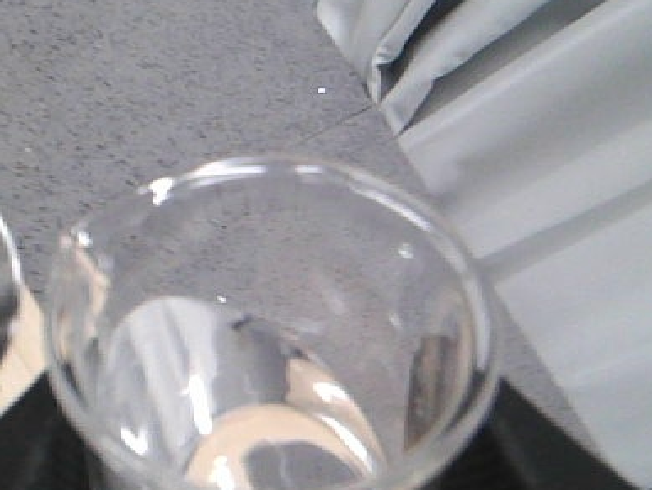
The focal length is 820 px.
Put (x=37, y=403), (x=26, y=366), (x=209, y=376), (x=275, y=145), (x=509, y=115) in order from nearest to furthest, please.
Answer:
(x=37, y=403) < (x=209, y=376) < (x=26, y=366) < (x=275, y=145) < (x=509, y=115)

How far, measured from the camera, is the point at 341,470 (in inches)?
4.48

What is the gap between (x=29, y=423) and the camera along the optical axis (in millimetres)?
90

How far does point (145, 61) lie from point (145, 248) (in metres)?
0.35

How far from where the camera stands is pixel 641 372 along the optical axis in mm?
554

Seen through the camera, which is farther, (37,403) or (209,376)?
(209,376)

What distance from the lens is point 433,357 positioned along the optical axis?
0.367 ft

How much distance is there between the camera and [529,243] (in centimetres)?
58.2

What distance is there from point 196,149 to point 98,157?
0.06m

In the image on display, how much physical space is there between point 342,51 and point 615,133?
0.615 feet

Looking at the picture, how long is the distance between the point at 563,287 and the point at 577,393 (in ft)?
0.23

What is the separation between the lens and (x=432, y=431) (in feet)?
0.32

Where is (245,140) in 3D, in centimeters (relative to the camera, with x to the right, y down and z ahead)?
(-4.6, -5.9, 46.0)

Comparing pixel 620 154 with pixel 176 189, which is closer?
pixel 176 189

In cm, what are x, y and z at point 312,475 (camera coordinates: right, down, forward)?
(-0.2, 3.1, 11.3)

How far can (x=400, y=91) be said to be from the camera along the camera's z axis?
56.0 cm

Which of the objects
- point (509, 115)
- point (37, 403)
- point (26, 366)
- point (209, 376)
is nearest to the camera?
point (37, 403)

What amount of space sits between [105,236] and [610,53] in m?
0.45

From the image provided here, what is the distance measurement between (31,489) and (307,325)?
0.04 m

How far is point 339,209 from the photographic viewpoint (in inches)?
3.85

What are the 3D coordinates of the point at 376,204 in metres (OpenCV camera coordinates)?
(0.006, -0.005, 0.096)

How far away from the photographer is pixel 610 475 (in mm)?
85

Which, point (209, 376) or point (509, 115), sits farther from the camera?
point (509, 115)
